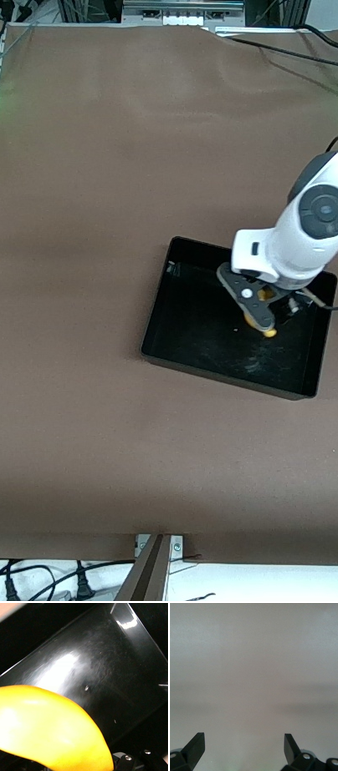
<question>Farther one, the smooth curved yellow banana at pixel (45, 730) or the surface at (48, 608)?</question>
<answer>The surface at (48, 608)</answer>
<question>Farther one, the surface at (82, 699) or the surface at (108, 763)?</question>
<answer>The surface at (82, 699)</answer>
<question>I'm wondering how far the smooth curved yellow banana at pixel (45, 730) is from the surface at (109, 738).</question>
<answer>21 centimetres</answer>
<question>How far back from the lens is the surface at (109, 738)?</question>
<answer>26 centimetres</answer>
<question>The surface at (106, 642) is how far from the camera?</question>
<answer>25 centimetres</answer>
